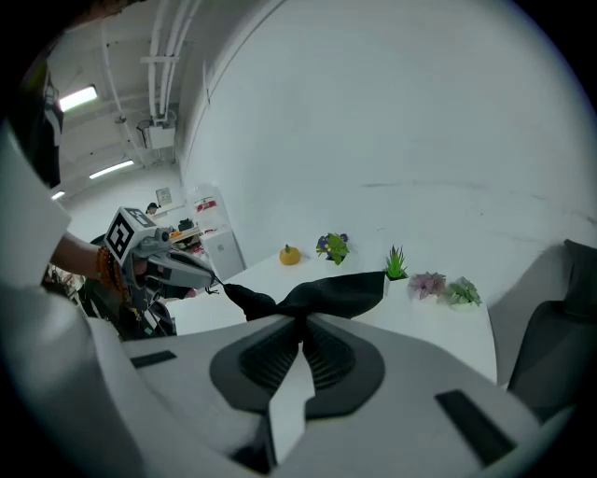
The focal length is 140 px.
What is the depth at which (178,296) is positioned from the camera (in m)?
0.202

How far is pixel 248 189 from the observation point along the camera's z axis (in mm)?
857

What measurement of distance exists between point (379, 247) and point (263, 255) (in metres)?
0.801

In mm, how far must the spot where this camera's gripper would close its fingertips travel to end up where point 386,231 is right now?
393

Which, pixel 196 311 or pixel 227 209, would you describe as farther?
pixel 227 209

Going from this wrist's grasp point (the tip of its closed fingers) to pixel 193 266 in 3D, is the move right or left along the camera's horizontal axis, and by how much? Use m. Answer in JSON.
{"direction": "left", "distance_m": 0.169}

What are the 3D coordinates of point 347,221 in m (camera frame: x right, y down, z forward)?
(0.163, -0.068, 0.464)

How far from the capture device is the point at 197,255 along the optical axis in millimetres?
2012

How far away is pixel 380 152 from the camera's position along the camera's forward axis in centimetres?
31.5

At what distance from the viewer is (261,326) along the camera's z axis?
83 mm

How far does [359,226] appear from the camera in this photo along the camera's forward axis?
0.440 meters

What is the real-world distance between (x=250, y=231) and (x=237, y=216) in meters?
0.232

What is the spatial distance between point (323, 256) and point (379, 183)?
308mm

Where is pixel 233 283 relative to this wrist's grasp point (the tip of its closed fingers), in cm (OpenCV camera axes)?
(-28.2, 12.9, 45.9)

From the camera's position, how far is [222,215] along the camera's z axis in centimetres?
128.4

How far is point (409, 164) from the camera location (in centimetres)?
27.5

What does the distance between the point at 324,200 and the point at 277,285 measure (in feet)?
1.190

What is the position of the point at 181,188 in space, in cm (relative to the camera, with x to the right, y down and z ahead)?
(-407.4, -184.1, 380.8)

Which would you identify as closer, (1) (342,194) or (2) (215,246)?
(1) (342,194)

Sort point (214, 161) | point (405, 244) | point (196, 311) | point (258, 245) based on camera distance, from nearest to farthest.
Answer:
point (405, 244) → point (196, 311) → point (258, 245) → point (214, 161)

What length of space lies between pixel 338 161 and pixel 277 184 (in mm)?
332

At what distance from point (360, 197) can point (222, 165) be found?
1194 mm

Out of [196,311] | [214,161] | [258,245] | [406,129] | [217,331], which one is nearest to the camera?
[217,331]

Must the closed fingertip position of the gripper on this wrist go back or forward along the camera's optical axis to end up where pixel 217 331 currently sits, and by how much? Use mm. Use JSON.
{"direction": "back", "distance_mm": 41}

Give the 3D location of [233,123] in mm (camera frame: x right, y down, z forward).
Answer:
(-451, -802, 735)

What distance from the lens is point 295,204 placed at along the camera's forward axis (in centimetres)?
61.3

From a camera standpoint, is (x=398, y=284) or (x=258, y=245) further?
(x=258, y=245)
